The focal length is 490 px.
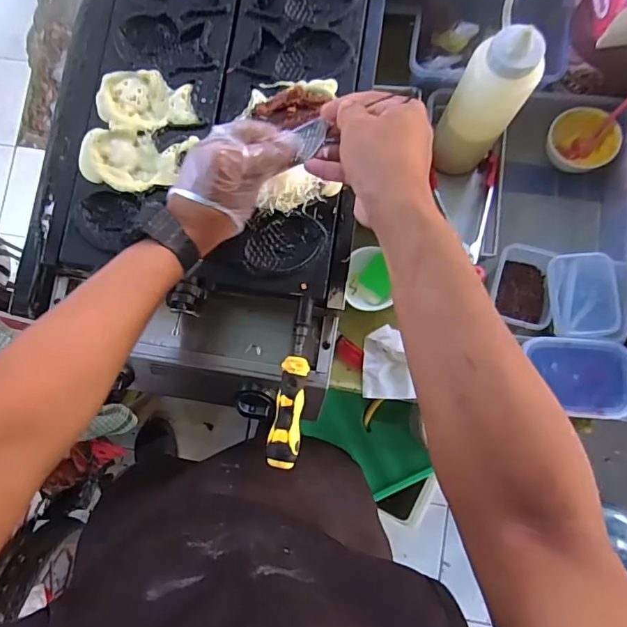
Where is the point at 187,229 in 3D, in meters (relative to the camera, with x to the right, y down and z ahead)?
(-0.118, -0.076, 0.437)

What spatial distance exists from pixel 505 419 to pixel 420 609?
0.446 ft

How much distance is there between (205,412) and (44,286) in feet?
2.787

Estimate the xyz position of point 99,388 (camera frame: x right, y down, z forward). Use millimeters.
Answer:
(-176, 61, 371)

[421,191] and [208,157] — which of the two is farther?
[208,157]

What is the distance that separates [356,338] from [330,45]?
1.251 feet

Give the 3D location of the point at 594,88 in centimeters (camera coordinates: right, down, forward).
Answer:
(38.2, -31.1, 77.0)

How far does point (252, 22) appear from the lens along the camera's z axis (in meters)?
0.605

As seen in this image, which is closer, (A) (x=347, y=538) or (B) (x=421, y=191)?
(B) (x=421, y=191)

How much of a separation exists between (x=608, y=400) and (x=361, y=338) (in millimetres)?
307

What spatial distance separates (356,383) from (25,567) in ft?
2.603

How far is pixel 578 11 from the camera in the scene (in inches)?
29.02

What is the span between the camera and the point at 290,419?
523 mm

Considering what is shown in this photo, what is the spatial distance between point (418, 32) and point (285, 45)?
23.4cm

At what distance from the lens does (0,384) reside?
30.1 centimetres

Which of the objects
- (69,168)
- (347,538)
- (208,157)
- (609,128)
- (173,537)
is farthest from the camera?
(609,128)

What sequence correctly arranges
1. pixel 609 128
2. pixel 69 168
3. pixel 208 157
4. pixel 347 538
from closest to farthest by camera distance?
pixel 208 157 < pixel 347 538 < pixel 69 168 < pixel 609 128

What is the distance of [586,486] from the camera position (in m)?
0.335

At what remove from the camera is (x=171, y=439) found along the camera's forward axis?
133.5cm

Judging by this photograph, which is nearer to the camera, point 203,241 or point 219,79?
point 203,241

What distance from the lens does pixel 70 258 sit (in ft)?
1.782

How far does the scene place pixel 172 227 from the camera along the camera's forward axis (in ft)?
1.415

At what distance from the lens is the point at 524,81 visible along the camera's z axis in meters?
0.620
